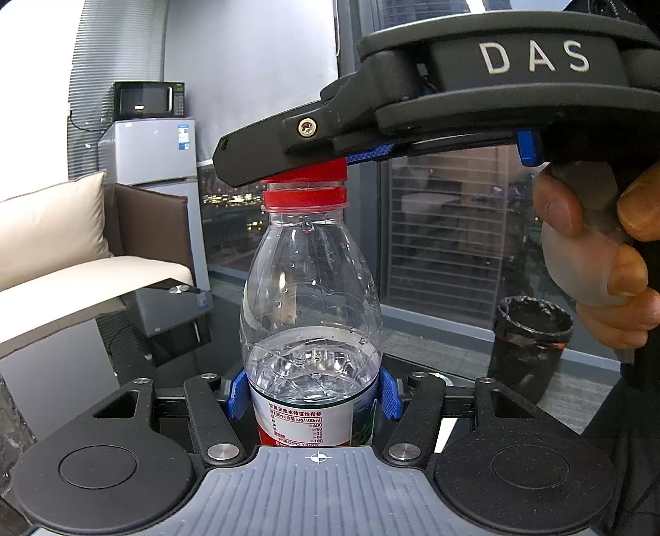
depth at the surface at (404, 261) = 1250 millimeters
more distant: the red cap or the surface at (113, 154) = the surface at (113, 154)
